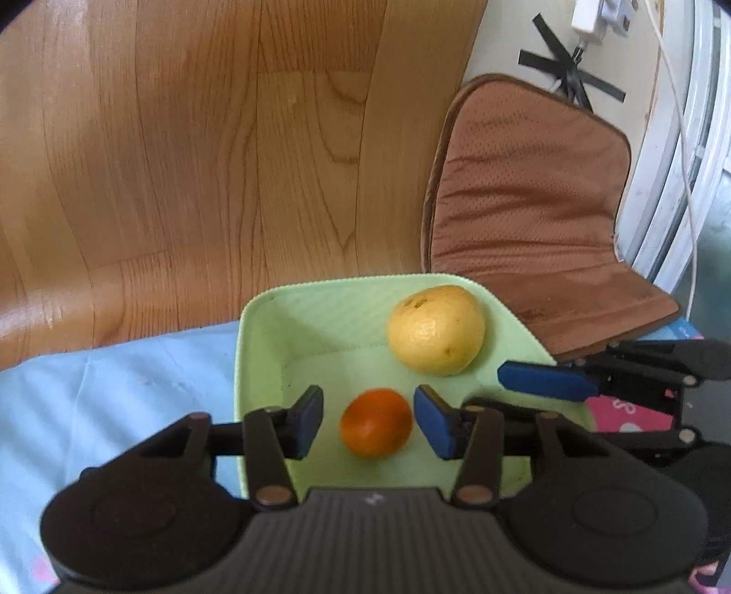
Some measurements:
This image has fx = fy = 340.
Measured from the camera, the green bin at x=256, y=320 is twenty centimetres away.
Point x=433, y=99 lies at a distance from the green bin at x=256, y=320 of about twenty-three centimetres.
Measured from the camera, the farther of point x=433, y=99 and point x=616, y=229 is point x=616, y=229.
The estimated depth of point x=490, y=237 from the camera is thirty-five centimetres.
